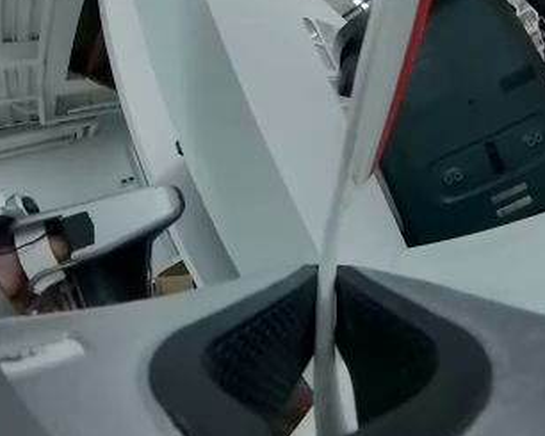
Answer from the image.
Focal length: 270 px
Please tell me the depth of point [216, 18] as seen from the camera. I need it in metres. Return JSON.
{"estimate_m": 0.308}
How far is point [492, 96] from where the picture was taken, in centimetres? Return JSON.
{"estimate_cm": 45.8}
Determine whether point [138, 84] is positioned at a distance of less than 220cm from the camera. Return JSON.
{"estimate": true}
